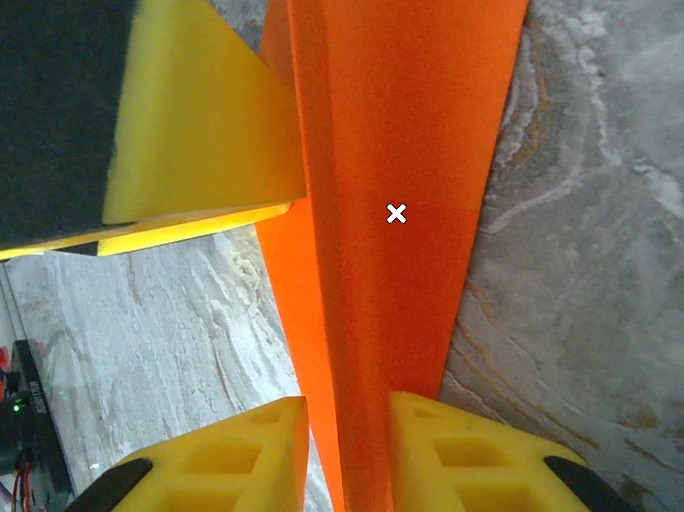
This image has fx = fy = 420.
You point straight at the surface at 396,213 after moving 1.1 centimetres to the right and 3.9 centimetres up.
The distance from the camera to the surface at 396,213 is 9.7 centimetres.
